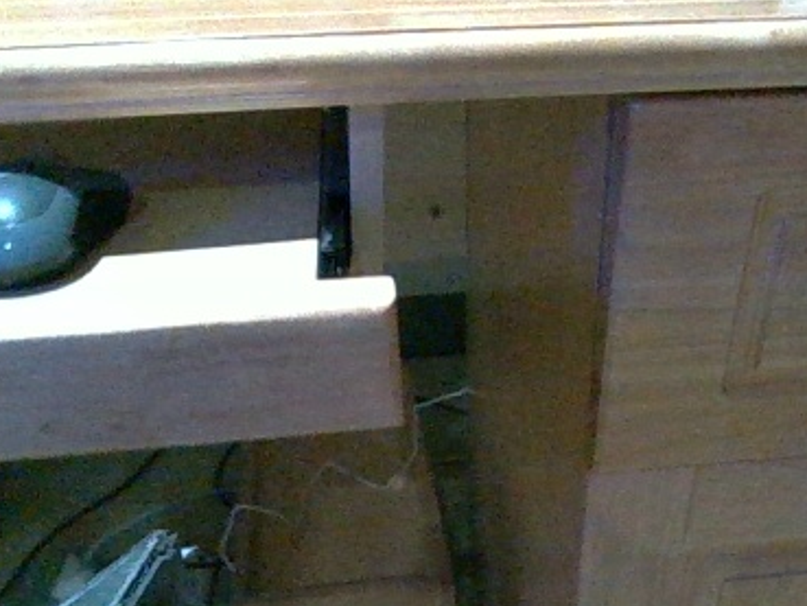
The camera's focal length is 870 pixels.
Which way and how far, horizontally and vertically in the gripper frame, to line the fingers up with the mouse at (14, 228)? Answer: To center the mouse at (14, 228) on the tool axis, the gripper moves 6.4 in to the left and 1.5 in down.
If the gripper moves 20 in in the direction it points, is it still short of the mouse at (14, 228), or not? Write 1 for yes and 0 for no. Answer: 0
